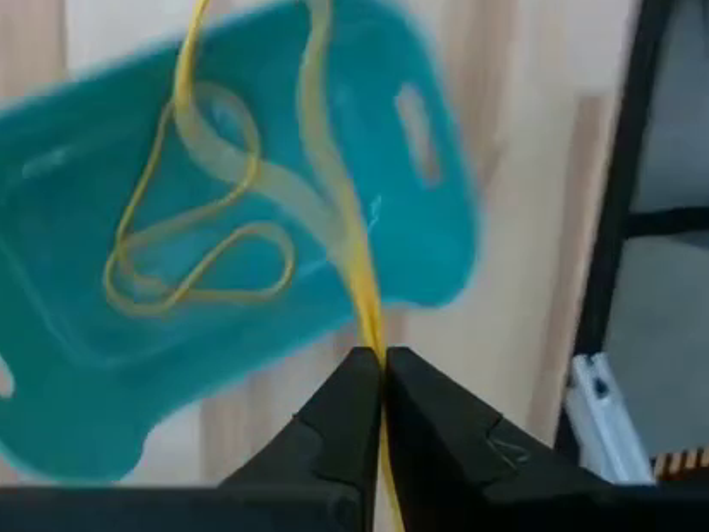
depth of point x=502, y=352 ... 10.8 inches
the teal-green basket at x=172, y=232 → point x=272, y=74 length ... 2.6 inches
point x=349, y=100 depth (from camera) ... 8.0 inches
the teal-green basket at x=172, y=232 depth (from camera) ... 7.8 inches
which nearer point x=678, y=7 vs point x=272, y=74 ... point x=272, y=74
distance camera to point x=685, y=90 ... 10.7 inches
